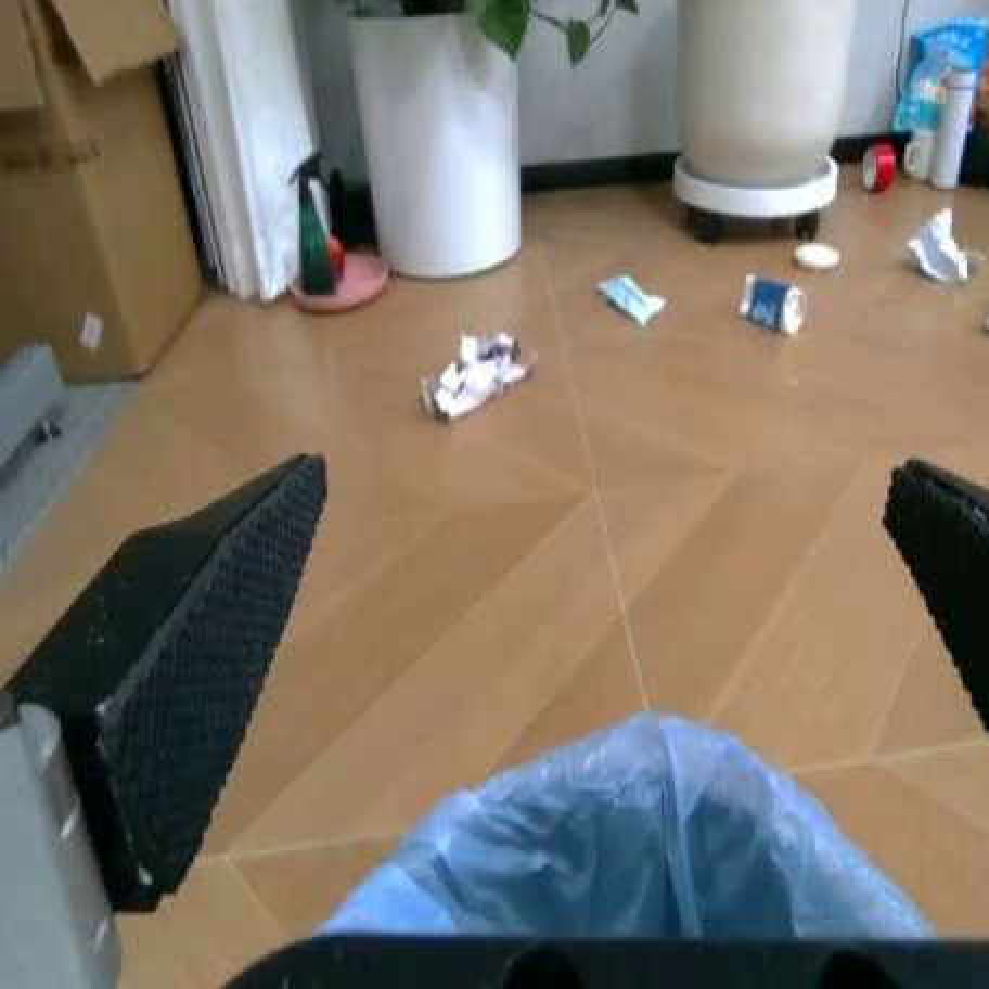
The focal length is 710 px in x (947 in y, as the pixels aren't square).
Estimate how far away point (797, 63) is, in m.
1.48
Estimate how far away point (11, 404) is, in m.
1.09
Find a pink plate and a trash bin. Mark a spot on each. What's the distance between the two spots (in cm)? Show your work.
Pink plate: at (365, 278), depth: about 160.8 cm
Trash bin: at (653, 827), depth: about 36.1 cm
Gap in the image plane: about 66.8 cm
Depth gap = 160.8 - 36.1 = 124.7 cm
Total distance = sqrt(gap in the image plane^2 + depth gap^2) = sqrt(66.8^2 + 124.7^2) = 141.5 cm
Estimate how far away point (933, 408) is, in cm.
111.3
